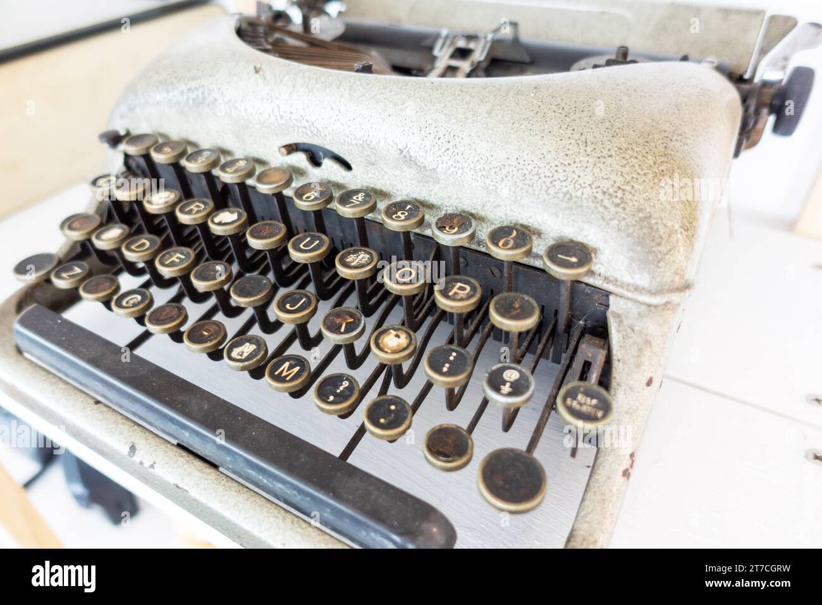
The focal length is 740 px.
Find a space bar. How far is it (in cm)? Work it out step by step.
Location: (241, 440)
Edge pixels: (14, 324), (451, 545)
Apparent span = √((451 − 14)² + (545 − 324)²) = 490 px
Real span ≈ 14.2 cm
Depth = focal length × real span / apparent span = 740 × 14.2 / 490 = 21.4 cm
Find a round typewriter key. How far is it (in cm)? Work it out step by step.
Location: (511, 480)
Edge pixels: (481, 462), (542, 498)
Apparent span = √((542 − 481)² + (498 − 462)²) = 71 px
Real span ≈ 1.8 cm
Depth = focal length × real span / apparent span = 740 × 1.8 / 71 = 18.8 cm
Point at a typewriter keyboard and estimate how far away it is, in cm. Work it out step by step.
Location: (334, 347)
Edge pixels: (22, 260), (594, 449)
Apparent span = √((594 − 22)² + (449 − 260)²) = 602 px
Real span ≈ 19.4 cm
Depth = focal length × real span / apparent span = 740 × 19.4 / 602 = 23.8 cm
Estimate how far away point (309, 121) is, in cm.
24.5
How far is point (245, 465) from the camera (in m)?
0.210
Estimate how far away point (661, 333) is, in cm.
20.0
